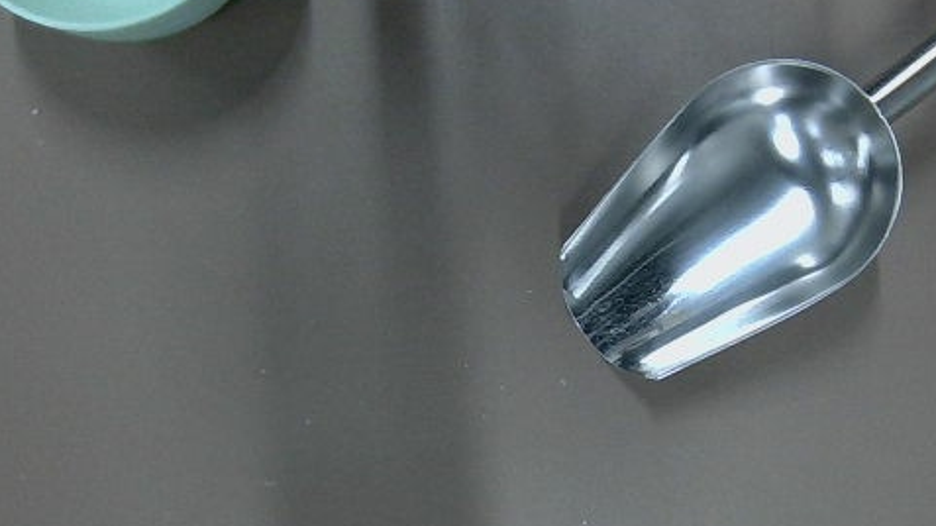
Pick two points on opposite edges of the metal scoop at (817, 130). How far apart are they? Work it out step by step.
Actual span ≈ 8.3 cm
Opposite edges: (752, 65), (898, 211)
Span in the image = √((898 − 752)² + (211 − 65)²) = 206 px
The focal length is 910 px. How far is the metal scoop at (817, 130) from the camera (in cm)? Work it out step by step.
Distance = focal length × actual span / span in the image = 910 × 8.3 / 206 = 36.7 cm
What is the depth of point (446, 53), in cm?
40.7
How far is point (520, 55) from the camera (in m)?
0.41
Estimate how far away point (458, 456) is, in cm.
40.5
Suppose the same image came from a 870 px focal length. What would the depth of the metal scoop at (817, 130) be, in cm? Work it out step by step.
Distance = focal length × actual span / span in the image = 870 × 8.3 / 206 = 35.1 cm
